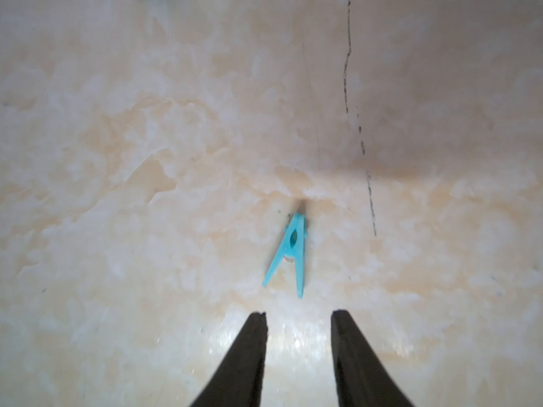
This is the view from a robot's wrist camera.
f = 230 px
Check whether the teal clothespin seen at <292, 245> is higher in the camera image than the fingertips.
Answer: Yes.
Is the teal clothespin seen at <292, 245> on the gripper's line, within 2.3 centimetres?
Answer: Yes.
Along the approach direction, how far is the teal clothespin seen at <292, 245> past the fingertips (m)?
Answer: 0.069
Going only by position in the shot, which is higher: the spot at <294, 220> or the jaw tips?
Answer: The spot at <294, 220>.
